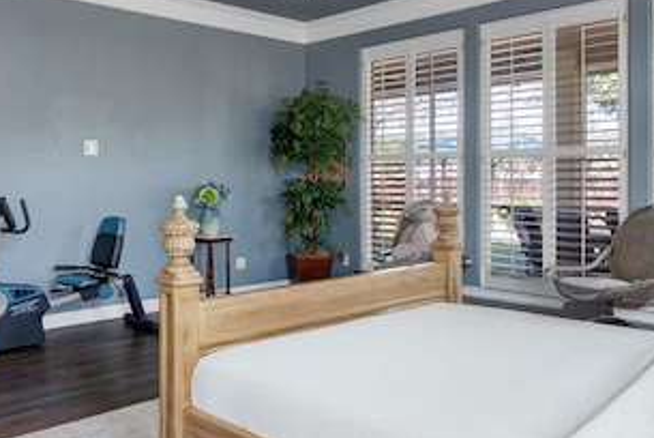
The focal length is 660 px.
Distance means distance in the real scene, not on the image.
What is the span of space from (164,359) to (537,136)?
395cm

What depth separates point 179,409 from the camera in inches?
94.2

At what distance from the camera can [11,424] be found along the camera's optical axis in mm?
3071

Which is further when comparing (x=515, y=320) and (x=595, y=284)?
(x=595, y=284)

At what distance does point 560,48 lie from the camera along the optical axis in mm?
5334

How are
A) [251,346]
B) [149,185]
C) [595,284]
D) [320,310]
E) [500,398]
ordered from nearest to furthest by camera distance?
[500,398], [251,346], [320,310], [595,284], [149,185]

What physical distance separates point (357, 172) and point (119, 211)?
2431 mm

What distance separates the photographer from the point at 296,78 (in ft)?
22.7

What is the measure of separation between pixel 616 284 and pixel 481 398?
2.85m

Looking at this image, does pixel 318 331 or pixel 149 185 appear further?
pixel 149 185

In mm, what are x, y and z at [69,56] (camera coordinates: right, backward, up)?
(-2034, -4922, 1280)

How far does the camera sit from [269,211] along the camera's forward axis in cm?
676

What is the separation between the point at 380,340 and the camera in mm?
2611

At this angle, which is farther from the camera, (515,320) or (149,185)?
(149,185)

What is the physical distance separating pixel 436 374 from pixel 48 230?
365cm

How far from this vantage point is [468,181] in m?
5.84

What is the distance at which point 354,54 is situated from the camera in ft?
21.5

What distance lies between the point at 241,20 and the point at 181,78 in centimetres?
92

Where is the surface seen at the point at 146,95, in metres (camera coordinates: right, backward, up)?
(-1.56, -5.50, 1.07)

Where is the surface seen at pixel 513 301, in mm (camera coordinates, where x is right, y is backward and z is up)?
(1427, -5617, -641)

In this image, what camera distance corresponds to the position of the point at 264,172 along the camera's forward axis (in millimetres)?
6678

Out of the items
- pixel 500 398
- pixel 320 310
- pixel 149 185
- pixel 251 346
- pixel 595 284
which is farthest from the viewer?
pixel 149 185

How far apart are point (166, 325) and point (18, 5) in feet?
11.2
